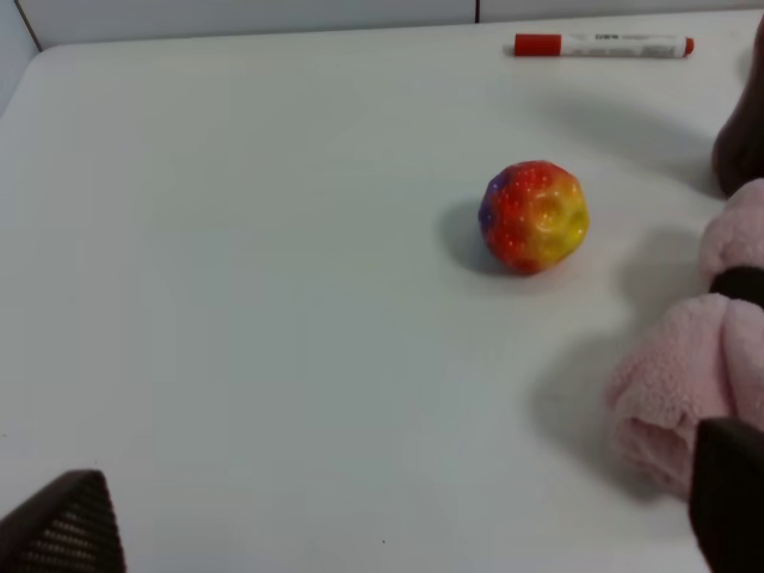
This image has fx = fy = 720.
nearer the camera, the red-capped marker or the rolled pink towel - the rolled pink towel
